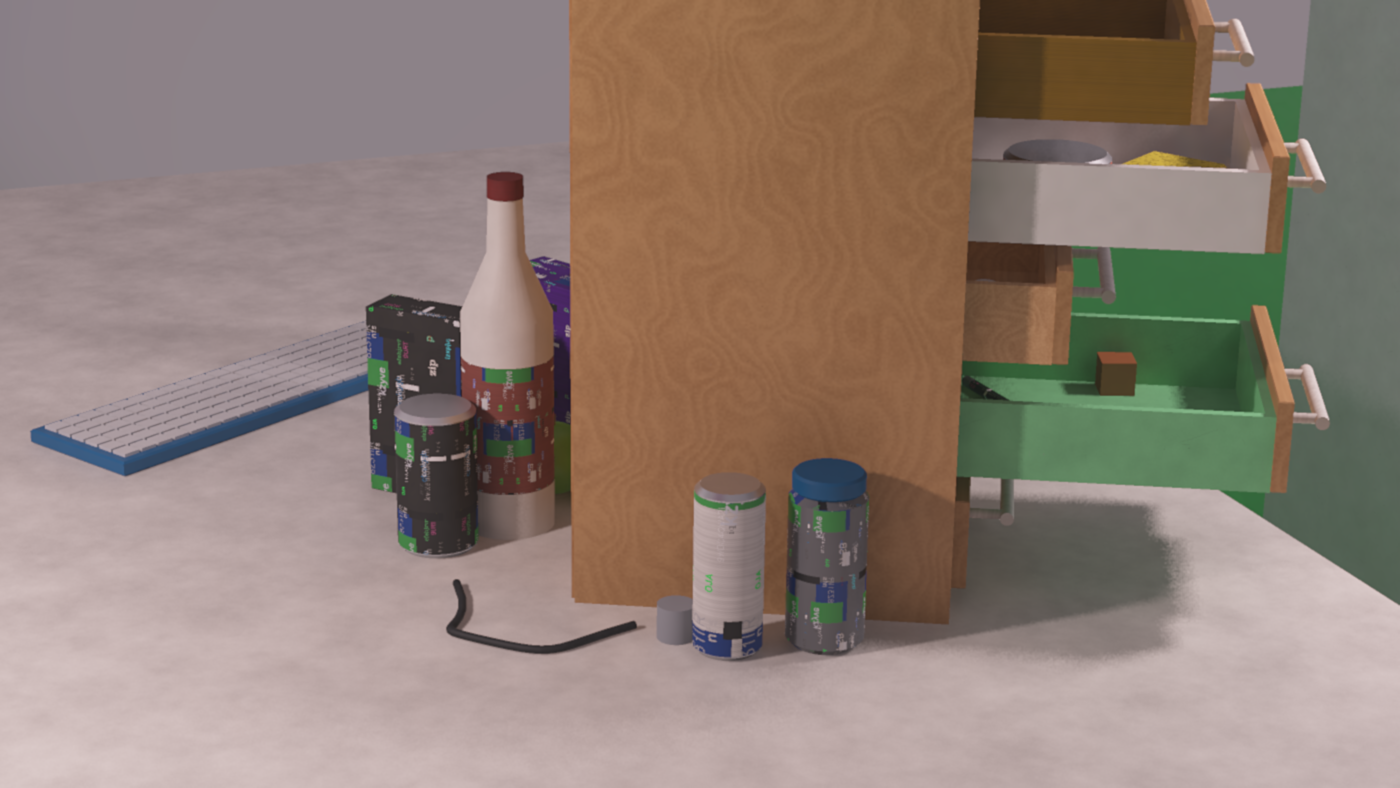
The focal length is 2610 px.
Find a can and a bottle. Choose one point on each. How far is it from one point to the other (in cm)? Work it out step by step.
Can: pixel (436, 475), depth ≈ 209.7 cm
Bottle: pixel (510, 374), depth ≈ 211.5 cm
Gap in the image plane ≈ 10.0 cm
Depth gap = 211.5 - 209.7 = 1.8 cm
Total distance = sqrt(gap in the image plane^2 + depth gap^2) = sqrt(10.0^2 + 1.8^2) = 10.2 cm
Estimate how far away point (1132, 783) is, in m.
1.778
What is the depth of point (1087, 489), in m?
2.287
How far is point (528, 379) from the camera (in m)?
2.122
